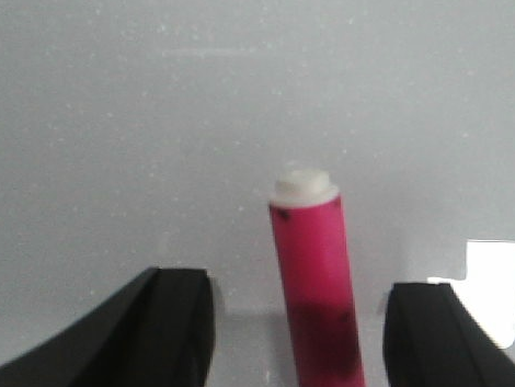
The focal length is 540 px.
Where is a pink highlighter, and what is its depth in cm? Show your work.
Location: (306, 203)
Edges: (290, 331), (355, 322)
Apparent size = sqrt((355 - 290)^2 + (331 - 322)^2) = 66 px
True size ≈ 1.4 cm
Depth = focal length * true size / apparent size = 540 * 1.4 / 66 = 11.5 cm
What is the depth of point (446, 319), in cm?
10.0
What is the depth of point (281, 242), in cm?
11.3
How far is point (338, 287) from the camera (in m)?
0.12
